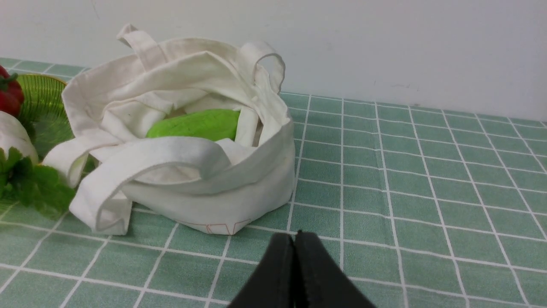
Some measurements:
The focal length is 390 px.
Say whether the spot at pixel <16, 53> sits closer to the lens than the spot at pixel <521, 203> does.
no
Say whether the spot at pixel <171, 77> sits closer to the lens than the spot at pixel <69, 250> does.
no
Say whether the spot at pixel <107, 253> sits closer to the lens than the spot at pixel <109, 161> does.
no
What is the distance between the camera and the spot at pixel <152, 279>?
12 in
